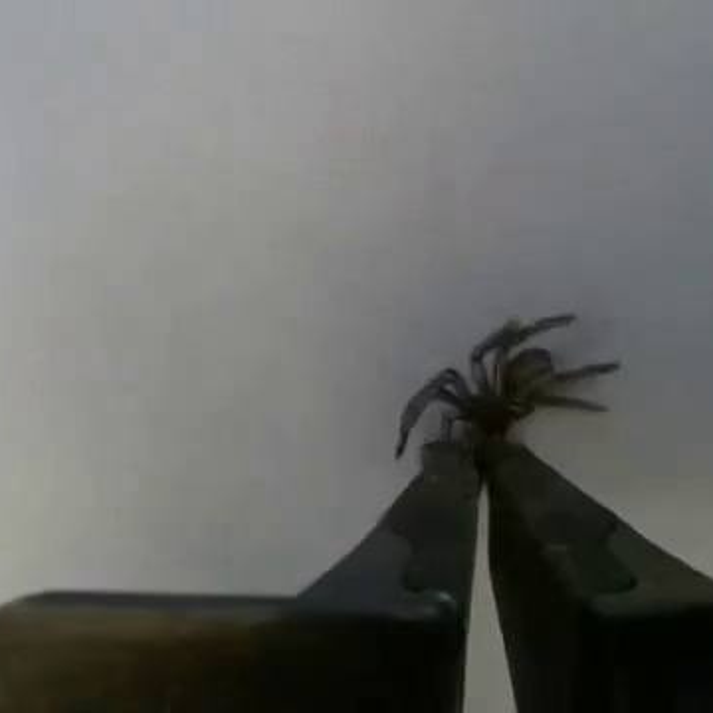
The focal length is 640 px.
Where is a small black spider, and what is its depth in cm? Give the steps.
Position in the image: (517, 383)
Edge pixels: (487, 335), (511, 425)
Span in the image = √((511 − 487)² + (425 − 335)²) = 93 px
Real span ≈ 1.4 cm
Distance = focal length × real span ÷ span in the image = 640 × 1.4 ÷ 93 = 9.6 cm
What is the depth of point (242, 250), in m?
0.093
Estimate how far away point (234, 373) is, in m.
0.100
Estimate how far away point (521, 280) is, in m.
0.090
